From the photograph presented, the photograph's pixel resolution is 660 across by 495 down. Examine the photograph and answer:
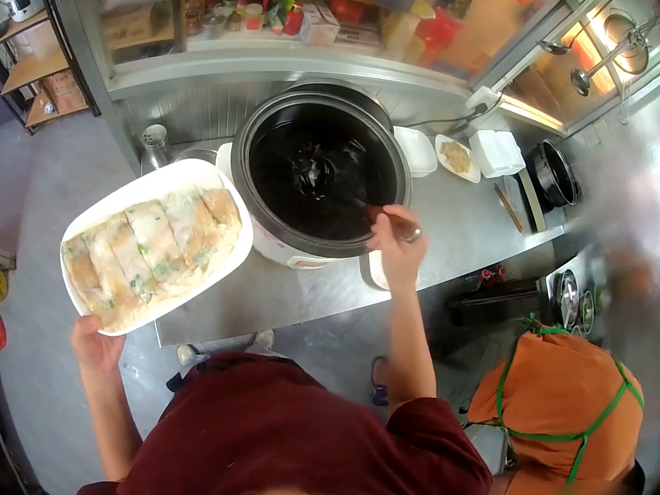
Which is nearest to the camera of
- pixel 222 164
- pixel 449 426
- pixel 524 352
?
pixel 449 426

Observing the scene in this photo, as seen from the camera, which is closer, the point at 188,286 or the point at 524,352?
the point at 188,286

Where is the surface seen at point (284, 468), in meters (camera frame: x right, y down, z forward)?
(-0.029, 0.177, 0.175)

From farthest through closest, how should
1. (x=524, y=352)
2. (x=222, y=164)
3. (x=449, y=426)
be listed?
(x=524, y=352) > (x=222, y=164) > (x=449, y=426)

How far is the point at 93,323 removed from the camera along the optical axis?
21.3cm

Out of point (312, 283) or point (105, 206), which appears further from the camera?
point (312, 283)

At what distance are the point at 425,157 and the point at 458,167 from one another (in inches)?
8.81

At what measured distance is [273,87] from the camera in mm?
582

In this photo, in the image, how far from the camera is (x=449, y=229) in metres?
0.91

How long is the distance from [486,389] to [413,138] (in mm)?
786

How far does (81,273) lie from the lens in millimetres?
223

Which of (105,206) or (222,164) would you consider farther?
(222,164)

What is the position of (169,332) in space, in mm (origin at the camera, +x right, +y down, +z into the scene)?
(-341, 187, 525)

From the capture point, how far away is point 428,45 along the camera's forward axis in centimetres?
150.5

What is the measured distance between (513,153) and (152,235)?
128.9cm

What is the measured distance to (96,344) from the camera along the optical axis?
0.23 m

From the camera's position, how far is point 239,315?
60.2 centimetres

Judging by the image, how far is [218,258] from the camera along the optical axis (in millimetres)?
294

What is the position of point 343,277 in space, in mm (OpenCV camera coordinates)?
(34, 76, 718)

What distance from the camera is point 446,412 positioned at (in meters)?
0.29

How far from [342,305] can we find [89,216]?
57.6 centimetres

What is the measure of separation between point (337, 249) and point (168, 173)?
26.3cm

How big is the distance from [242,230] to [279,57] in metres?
0.42
